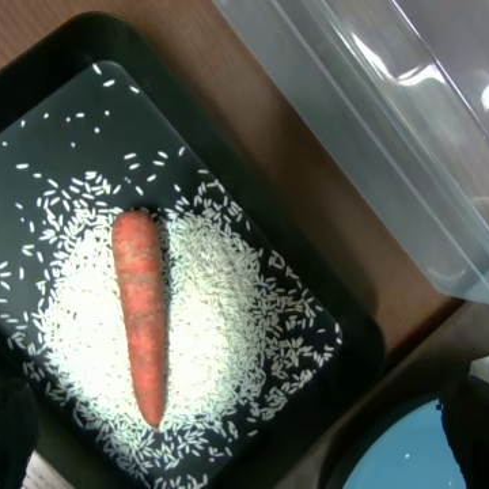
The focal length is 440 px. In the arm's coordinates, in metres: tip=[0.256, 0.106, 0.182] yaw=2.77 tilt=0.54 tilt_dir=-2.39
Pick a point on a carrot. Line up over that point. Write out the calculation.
Carrot: at (135, 235)
Going straight down, the gripper lands at: (162, 308)
Gap right in the image ≈ -0.017 m
Gap up in the image ≈ 0.043 m
Image right, in the arm's axes = (cos(yaw), sin(yaw)) = (cos(2.77), sin(2.77)) = (-0.932, 0.363)
Image up, in the arm's axes = (-sin(yaw), cos(yaw)) = (-0.363, -0.932)
Move = gap right · image right + gap up · image up = -0.017 · (-0.932, 0.363) + 0.043 · (-0.363, -0.932) = (0.000, -0.046) m
Goal = tip + move = (0.256, 0.106) + (0.000, -0.046) = (0.256, 0.060) m
Distance to move = √(0.000² + (-0.046)²) = 0.046 m
Lined up before moving (within 0.02 m)? 0.046 ≥ 0.02, so no
